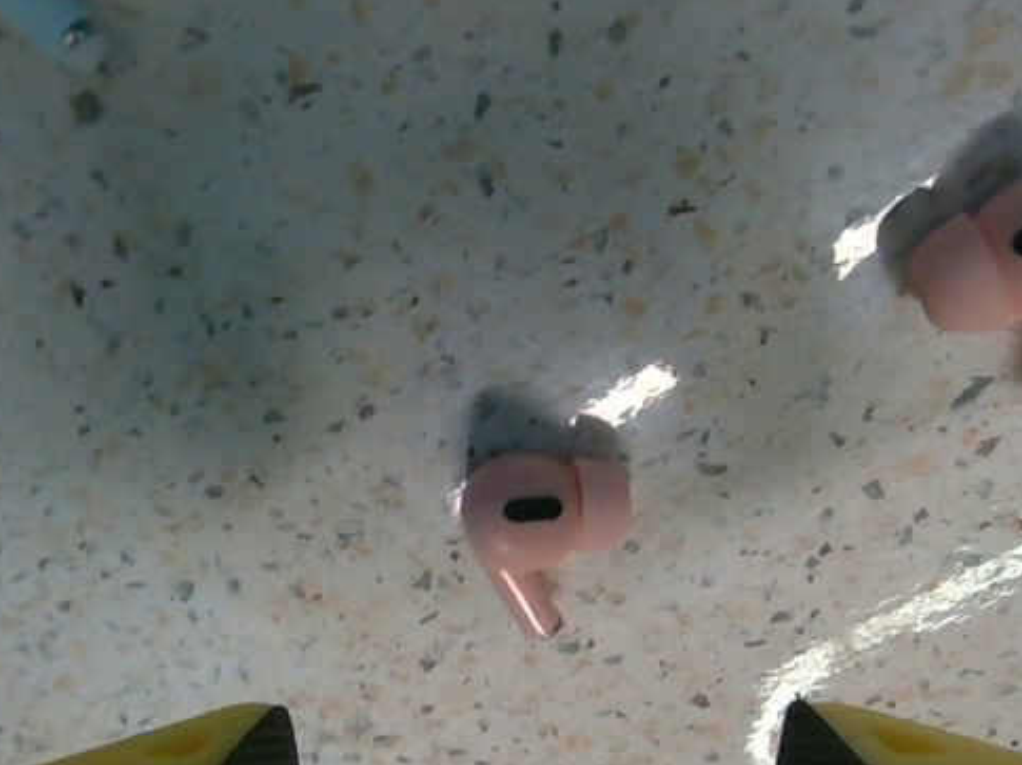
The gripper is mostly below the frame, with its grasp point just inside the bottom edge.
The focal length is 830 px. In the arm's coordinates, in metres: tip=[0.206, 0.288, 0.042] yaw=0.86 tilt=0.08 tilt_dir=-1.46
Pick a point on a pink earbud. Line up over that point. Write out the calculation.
Pink earbud: pixel (544, 511)
Going straight down, the gripper lands at: (548, 603)
Offset right in the image ≈ 0.000 m
Offset up in the image ≈ 0.018 m
Image right, in the arm's axes = (cos(yaw), sin(yaw)) = (cos(0.86), sin(0.86)) = (0.652, 0.758)
Image up, in the arm's axes = (-sin(yaw), cos(yaw)) = (-0.758, 0.652)
Move = offset right × image right + offset up × image up = 0.000 × (0.652, 0.758) + 0.018 × (-0.758, 0.652) = (-0.014, 0.012) m
New position = tip + move = (0.206, 0.288) + (-0.014, 0.012) = (0.192, 0.300) m
Distance to move = √((-0.014)² + 0.012²) = 0.018 m
Lined up before moving (within 0.02 m)? 0.018 < 0.02, so yes
